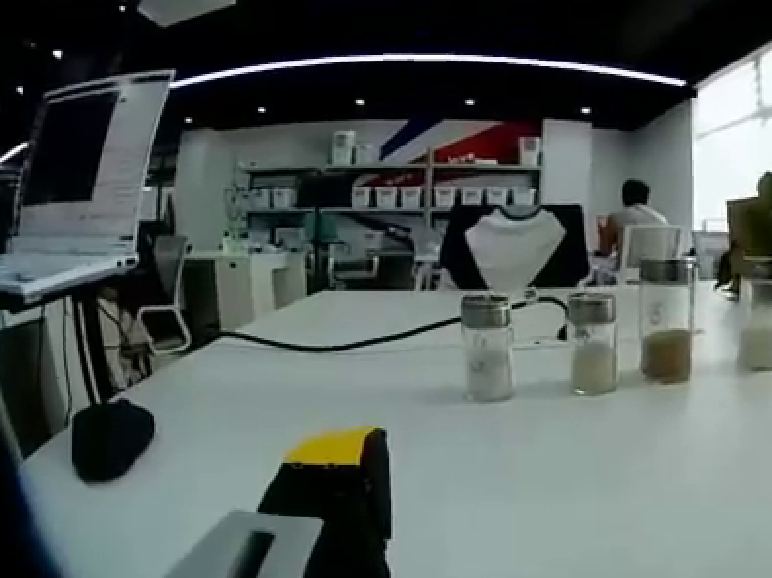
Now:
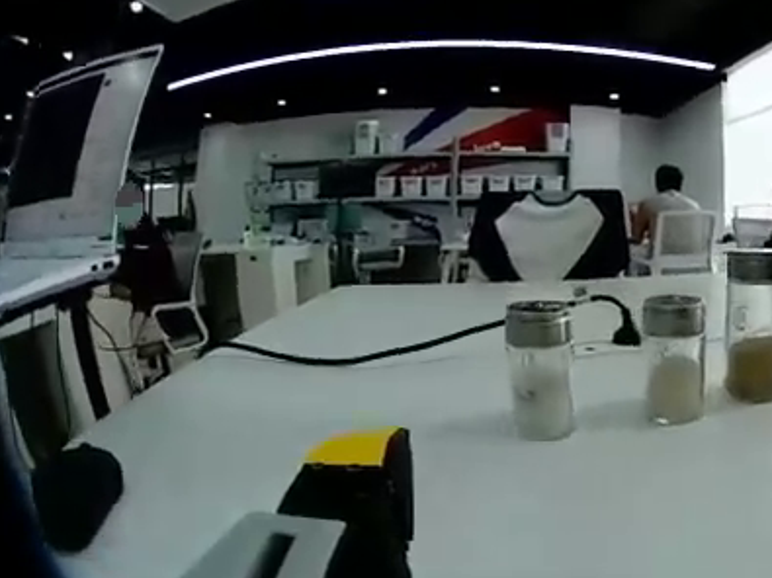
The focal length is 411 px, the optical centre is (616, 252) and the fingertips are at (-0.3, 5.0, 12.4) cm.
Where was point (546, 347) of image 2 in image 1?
[491, 328]
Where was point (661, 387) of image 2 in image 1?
[581, 366]
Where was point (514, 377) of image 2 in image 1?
[468, 355]
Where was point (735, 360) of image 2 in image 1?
[649, 348]
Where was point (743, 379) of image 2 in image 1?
[655, 363]
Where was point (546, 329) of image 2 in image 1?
[491, 314]
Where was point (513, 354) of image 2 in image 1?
[467, 335]
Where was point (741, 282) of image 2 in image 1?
[652, 283]
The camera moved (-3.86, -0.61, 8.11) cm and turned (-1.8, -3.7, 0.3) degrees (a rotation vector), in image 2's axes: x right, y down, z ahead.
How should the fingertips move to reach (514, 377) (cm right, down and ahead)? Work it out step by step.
In image 1: (468, 355)
Lens distortion: small
Without the rotation = (468, 355) rotated by (1.8, 3.7, -0.3) degrees = (499, 340)
Disparity in y = 340 − 377 = -37 px
Pixels from centre = 340 − 252 = 88 px
Depth = (focal length × move down − pixels from centre × move ahead) / disparity = (411 × (-0.61) − 88 × 8.11) / (-37) = (-250.71 − 713.68) / (-37) = -964.39 / (-37) = 26.1 cm
Right of the camera ≈ -6.8 cm
Down from the camera ≈ 8.4 cm
Offset = (right, down, depth) − fingertips = (-6.8, 8.4, 26.1) − (-0.3, 5.0, 12.4) = (-6.5, 3.4, 13.7) cm
Between the fingers? no
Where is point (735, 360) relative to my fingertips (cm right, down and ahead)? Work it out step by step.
In image 1: (649, 348)
Lens distortion: too large to triangulate
Estimated depth ≈ 31.1 cm
Right of the camera ≈ 9.6 cm
Down from the camera ≈ 8.6 cm
Offset = (right, down, depth) − fingertips = (9.6, 8.6, 31.1) − (-0.3, 5.0, 12.4) = (9.9, 3.6, 18.7) cm
Between the fingers? no
